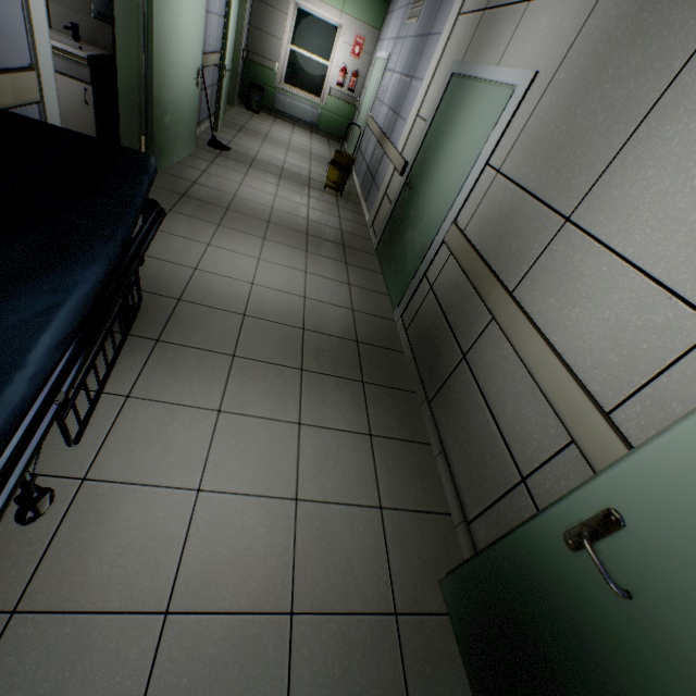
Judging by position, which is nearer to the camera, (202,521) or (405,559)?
(202,521)

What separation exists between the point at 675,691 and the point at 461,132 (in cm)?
365

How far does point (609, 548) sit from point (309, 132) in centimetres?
1099

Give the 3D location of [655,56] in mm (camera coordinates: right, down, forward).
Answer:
(1373, -1305, 1556)

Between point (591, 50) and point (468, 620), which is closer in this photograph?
point (468, 620)

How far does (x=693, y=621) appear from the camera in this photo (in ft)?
2.92

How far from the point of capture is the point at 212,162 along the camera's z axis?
5238 mm

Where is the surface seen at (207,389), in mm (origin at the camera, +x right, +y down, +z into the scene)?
(-891, 265, 2201)

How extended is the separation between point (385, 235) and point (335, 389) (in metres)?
2.78

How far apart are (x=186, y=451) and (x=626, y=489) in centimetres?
190

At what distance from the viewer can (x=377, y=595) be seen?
65.9 inches

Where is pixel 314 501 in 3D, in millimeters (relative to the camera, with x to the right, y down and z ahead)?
(-182, 844, 1908)

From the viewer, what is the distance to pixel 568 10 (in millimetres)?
2174

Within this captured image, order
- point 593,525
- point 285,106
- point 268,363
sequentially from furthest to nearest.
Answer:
point 285,106 → point 268,363 → point 593,525

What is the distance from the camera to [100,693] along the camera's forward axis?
1163 millimetres

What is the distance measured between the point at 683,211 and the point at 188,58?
519 centimetres

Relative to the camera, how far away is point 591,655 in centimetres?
109

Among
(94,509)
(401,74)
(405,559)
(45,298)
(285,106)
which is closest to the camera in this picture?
(45,298)

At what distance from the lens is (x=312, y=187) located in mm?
6051

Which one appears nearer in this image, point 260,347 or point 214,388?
point 214,388

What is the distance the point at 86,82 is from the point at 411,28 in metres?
5.00

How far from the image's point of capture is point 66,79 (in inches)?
139

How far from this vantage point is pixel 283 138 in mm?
7992
